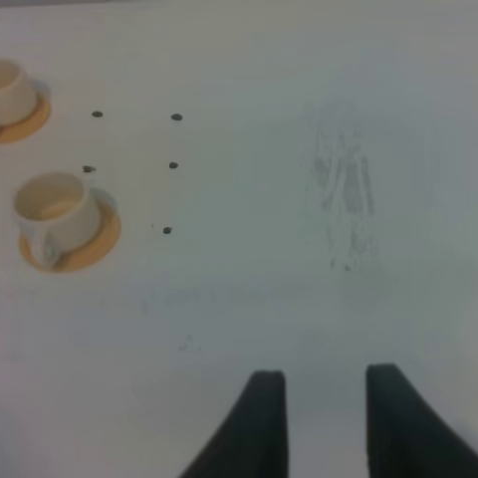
how far left or right do the fingers have to go to be in line with the cup at (56,211)
=> Should be 7.3 in to the left.
Is the beige coaster at (85,256) on the gripper's right or left side?
=> Left, as far as I can tell.
Would a 6.4 in advance of the TCP along its approach vector fall short of the cup at (56,211)? Answer yes or no.
=> yes
